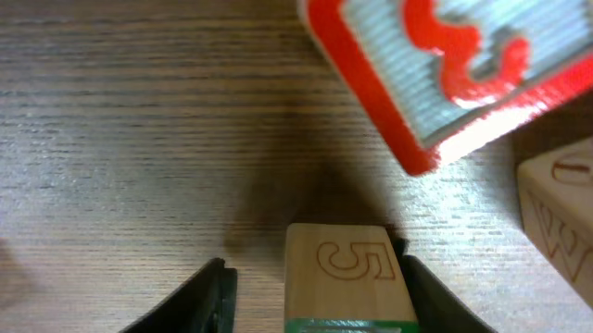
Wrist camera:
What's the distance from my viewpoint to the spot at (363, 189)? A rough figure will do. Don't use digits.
Eight centimetres.
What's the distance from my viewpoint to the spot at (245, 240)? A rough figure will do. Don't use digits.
Nine centimetres.
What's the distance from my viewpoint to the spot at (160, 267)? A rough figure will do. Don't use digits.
Ten centimetres.
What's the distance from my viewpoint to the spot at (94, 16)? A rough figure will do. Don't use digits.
Six centimetres.
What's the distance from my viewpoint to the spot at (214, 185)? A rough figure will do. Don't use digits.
Eight centimetres.
